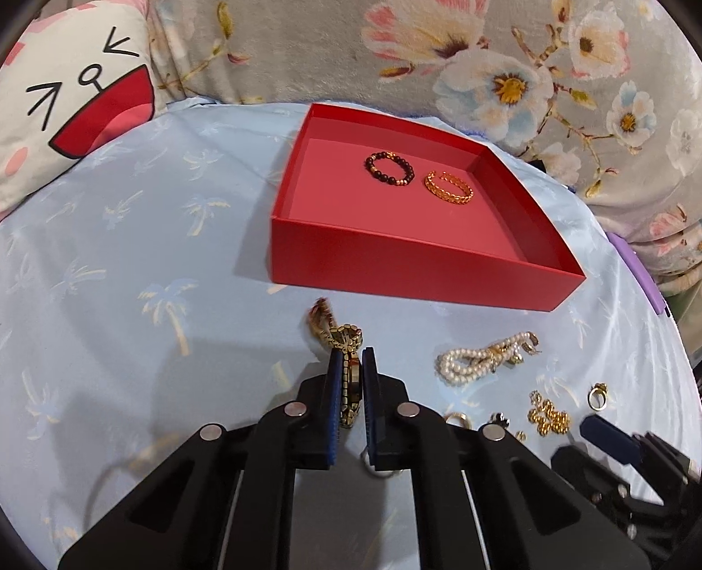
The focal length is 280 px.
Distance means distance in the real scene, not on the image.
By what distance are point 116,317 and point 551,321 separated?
0.322 meters

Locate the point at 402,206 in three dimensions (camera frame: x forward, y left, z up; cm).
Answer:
(24.9, -4.8, 7.4)

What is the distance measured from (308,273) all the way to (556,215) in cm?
40.5

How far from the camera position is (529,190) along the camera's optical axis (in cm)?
34.9

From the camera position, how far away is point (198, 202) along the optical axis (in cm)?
19.6

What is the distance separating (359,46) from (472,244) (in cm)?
34.5

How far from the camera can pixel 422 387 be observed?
0.448 feet

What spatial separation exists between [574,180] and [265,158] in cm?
63.1

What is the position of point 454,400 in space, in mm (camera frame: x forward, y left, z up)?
(134, -57, -63)

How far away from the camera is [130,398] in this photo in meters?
0.093

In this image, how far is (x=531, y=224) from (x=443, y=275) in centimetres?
16.4

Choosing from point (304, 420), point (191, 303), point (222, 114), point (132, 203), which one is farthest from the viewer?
point (222, 114)

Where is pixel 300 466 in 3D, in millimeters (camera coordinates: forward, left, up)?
(65, 14, -51)

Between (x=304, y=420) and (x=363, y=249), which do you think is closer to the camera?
(x=304, y=420)

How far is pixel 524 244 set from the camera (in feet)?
0.811

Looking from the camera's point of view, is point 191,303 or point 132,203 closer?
point 191,303

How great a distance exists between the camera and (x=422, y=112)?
40.0 cm

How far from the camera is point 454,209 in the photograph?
26.8cm

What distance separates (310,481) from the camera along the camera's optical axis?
9.4 centimetres

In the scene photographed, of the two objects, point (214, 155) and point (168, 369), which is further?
point (214, 155)

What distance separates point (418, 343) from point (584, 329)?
7.92 inches

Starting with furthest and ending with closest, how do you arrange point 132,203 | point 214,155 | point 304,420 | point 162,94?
point 162,94 > point 214,155 > point 132,203 > point 304,420

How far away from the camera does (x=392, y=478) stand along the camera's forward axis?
0.101 m
